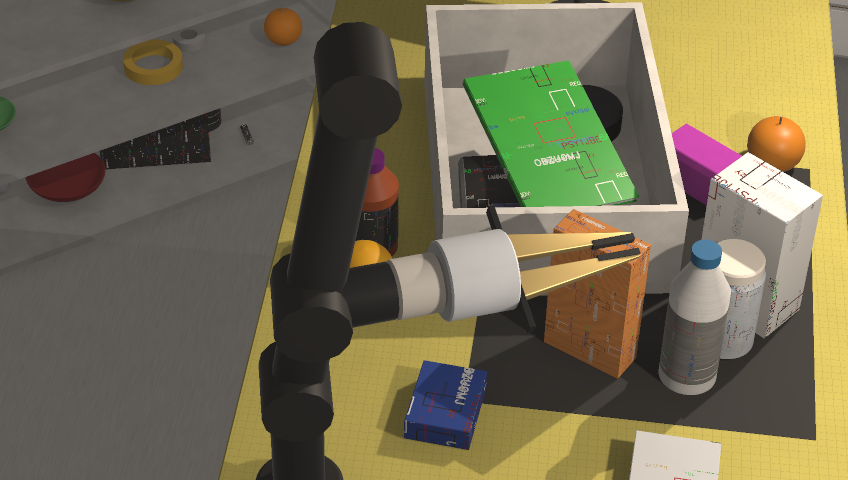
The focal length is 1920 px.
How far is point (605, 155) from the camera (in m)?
2.142
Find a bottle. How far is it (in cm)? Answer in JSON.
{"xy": [695, 322], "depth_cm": 192.8}
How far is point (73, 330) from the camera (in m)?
3.350
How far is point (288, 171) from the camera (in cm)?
367.8
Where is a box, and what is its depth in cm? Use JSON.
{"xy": [445, 405], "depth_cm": 194.4}
